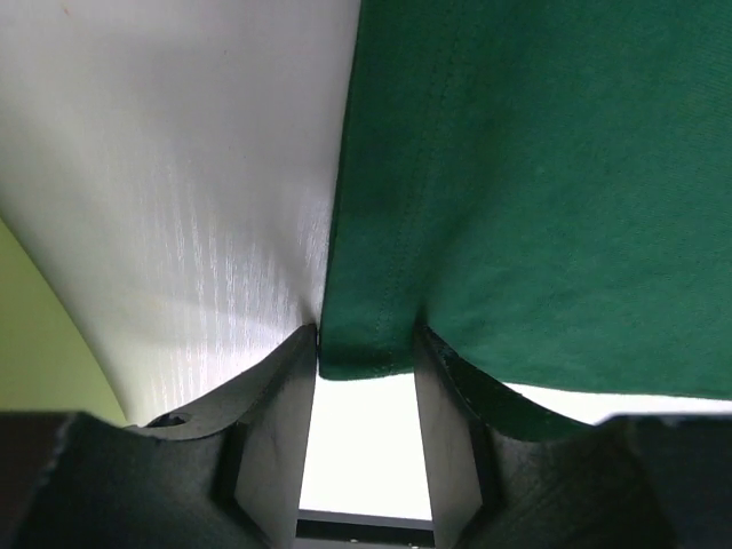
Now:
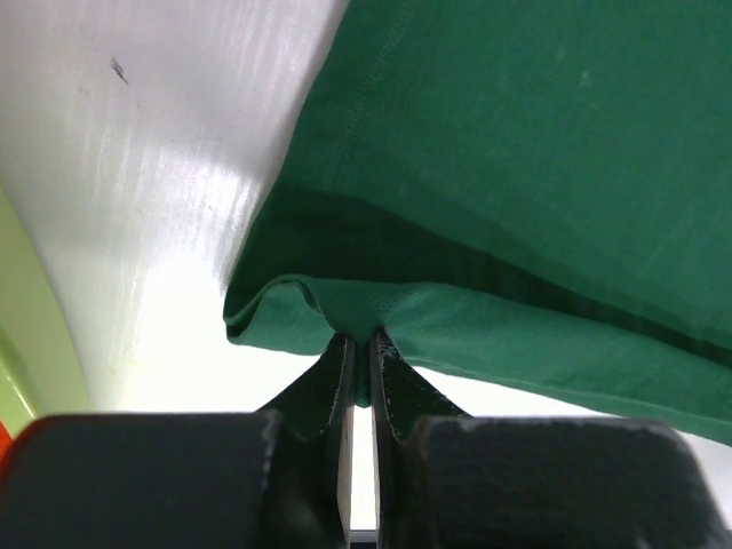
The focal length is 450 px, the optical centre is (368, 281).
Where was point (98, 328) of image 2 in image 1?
[82, 246]
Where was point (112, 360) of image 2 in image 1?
[119, 296]
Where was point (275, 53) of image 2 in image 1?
out of view
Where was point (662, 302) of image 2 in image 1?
out of view
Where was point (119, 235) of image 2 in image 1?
[45, 63]
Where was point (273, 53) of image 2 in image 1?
out of view
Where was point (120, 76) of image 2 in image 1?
out of view
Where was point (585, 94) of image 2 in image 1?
out of view
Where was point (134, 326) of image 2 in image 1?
[130, 242]
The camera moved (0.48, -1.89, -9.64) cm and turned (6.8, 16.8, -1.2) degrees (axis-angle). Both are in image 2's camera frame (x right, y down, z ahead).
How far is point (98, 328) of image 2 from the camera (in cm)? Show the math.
Same point in image 1: (82, 246)
Lens distortion: small
Corrected for the turn = (82, 246) rotated by (-6.8, -16.8, 1.2) degrees = (-152, 288)
Disparity in x = -152 − 98 = -250 px
Pixels from centre = -152 − 368 = -520 px
Depth = (focal length × move right − pixels from centre × move ahead) ÷ disparity = (450 × 0.48 − (-520) × (-9.64)) ÷ (-250) = (216 − 5012.8) ÷ (-250) = -4796.8 ÷ (-250) = 19.2 cm
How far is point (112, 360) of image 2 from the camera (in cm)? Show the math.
Same point in image 1: (119, 296)
Lens distortion: small
Corrected for the turn = (119, 296) rotated by (-6.8, -16.8, 1.2) degrees = (-100, 353)
Disparity in x = -100 − 112 = -212 px
Pixels from centre = -100 − 368 = -468 px
Depth = (focal length × move right − pixels from centre × move ahead) ÷ disparity = (450 × 0.48 − (-468) × (-9.64)) ÷ (-212) = (216 − 4511.52) ÷ (-212) = -4295.52 ÷ (-212) = 20.3 cm
